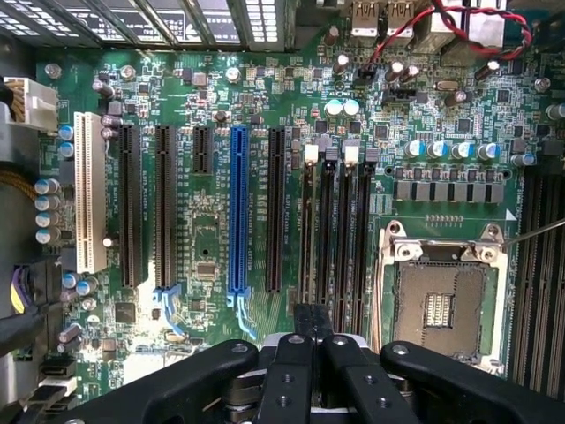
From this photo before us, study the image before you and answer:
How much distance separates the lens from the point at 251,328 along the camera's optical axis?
0.658ft

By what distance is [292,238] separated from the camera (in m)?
0.196

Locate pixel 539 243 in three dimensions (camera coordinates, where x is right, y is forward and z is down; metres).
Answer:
(0.146, 0.194, 0.015)

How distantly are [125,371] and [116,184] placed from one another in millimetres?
109

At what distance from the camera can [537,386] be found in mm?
201

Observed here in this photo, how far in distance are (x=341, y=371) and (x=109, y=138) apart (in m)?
0.166

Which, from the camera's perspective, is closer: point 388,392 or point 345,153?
point 388,392

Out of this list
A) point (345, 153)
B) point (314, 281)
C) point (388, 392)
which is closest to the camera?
point (388, 392)

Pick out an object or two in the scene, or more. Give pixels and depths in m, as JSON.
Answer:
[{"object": "square metal CPU socket", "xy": [447, 299], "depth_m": 0.197}, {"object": "long blue plastic socket", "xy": [238, 213], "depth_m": 0.191}, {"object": "large green motherboard", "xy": [207, 235], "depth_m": 0.197}]

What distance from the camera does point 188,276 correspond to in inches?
7.82

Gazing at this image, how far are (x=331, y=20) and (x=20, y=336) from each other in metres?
0.205

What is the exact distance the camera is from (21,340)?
141mm

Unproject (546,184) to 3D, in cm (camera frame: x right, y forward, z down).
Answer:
(14.6, 19.0, -1.8)

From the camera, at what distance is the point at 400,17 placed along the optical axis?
0.171 metres

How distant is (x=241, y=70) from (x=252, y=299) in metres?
0.128

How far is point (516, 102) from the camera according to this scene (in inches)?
7.46

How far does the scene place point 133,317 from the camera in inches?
7.87

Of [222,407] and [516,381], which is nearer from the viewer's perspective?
[222,407]
